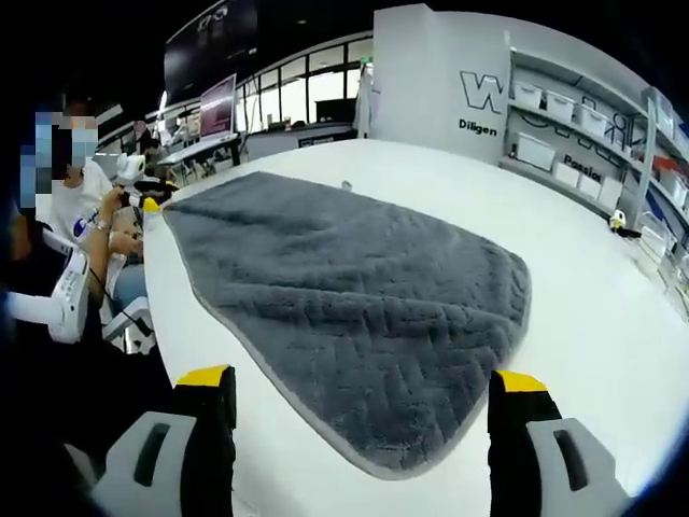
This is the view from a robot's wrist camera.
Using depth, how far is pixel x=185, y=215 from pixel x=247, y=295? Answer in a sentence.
The vector from pixel x=185, y=215 to pixel x=247, y=295 has a length of 34.1 cm.
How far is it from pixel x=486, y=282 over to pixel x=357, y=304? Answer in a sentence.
As the crow flies, pixel x=486, y=282 to pixel x=357, y=304 is 14.2 cm.
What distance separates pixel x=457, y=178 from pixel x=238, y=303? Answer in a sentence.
The real-world distance between pixel x=457, y=178 and pixel x=238, y=303 is approximately 61.4 cm.
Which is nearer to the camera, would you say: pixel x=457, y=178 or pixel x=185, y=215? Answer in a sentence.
Of pixel x=457, y=178 and pixel x=185, y=215, the camera is closer to pixel x=185, y=215.
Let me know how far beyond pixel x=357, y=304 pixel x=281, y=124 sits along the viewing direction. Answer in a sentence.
From the viewpoint, pixel x=281, y=124 is farther than pixel x=357, y=304 by approximately 211.5 cm.
